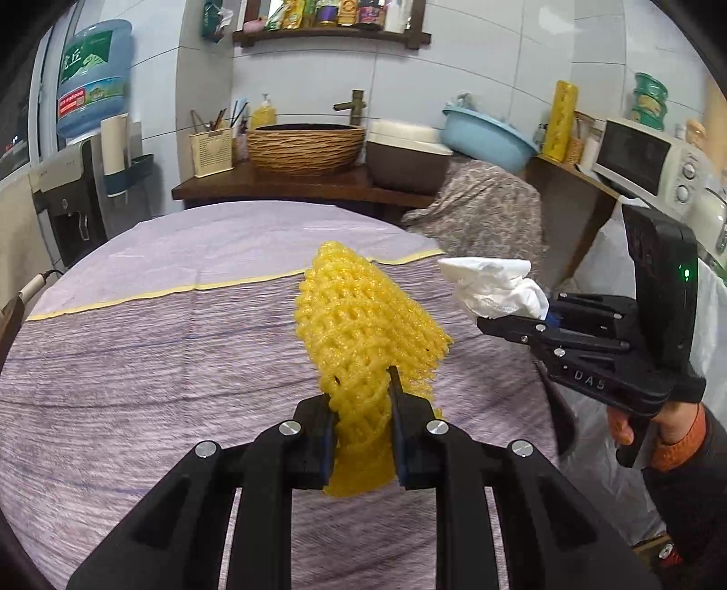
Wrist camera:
**From the camera, how far is point x=183, y=185 in centimetres? No need to be exact. Reply in plain English.**
It's roughly 68 cm from the lens.

**I'd like the distance from the camera to point x=183, y=164. Use centimetres. No need to be exact. Reply in plain English.**
Estimated at 68 cm.

**Give the 3D distance separating point x=183, y=164 and point x=356, y=315. Use centimetres. No need to be exact. Reply in plain English.**
Somewhere around 93 cm.

**I want to know how far point x=602, y=273 is from the camera. Use centimetres. No need to be exact. Reply in plain English.**
Around 53 cm.

**depth from camera for point x=356, y=315
Use centimetres. No need to be exact. Reply in plain English.**
That's 12 cm.

**Please tell me the depth of point x=508, y=178 as seen from the camera. Use centimetres. No need to be exact. Reply in plain English.**
It's 65 cm away.

**Could you estimate how far point x=367, y=471 is from the camera in centimetres? No need to be exact. Reply in plain English.**
I'd estimate 9 cm.

